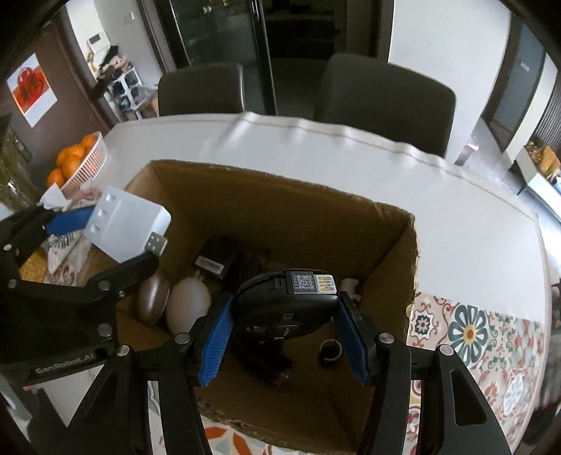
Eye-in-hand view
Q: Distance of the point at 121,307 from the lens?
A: 17.0 cm.
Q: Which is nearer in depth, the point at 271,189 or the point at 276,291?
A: The point at 276,291.
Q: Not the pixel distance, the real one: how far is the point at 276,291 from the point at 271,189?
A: 7.6 cm.
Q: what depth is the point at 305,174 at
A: 33.9 cm.
